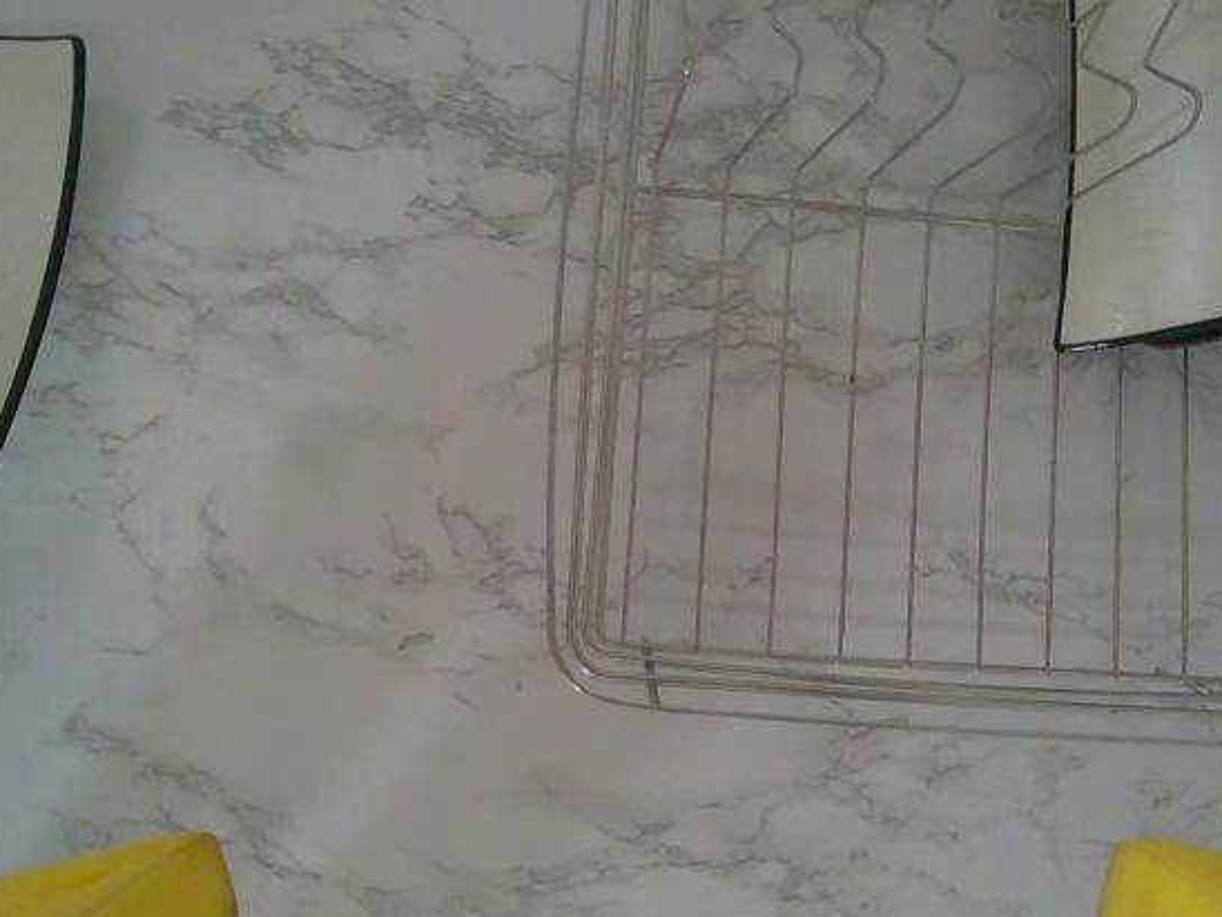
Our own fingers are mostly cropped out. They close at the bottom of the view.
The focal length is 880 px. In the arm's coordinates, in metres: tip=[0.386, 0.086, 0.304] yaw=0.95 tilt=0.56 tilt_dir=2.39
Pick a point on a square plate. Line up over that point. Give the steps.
Square plate: pixel (1209, 179)
Where the gripper would land: (616, 711)
Offset right in the picture ~ 0.210 m
Offset up in the picture ~ 0.193 m
Picture right, in the arm's axes = (cos(yaw), sin(yaw)) = (cos(0.95), sin(0.95)) = (0.582, 0.813)
Picture up, in the arm's axes = (-sin(yaw), cos(yaw)) = (-0.813, 0.582)
Move = offset right * picture right + offset up * picture up = 0.210 * (0.582, 0.813) + 0.193 * (-0.813, 0.582) = (-0.035, 0.283) m
New position = tip + move = (0.386, 0.086) + (-0.035, 0.283) = (0.351, 0.369) m
Length of the move = sqrt((-0.035)**2 + 0.283**2) = 0.285 m
Lined up before moving (within 0.02 m)? 0.285 >= 0.02, so no
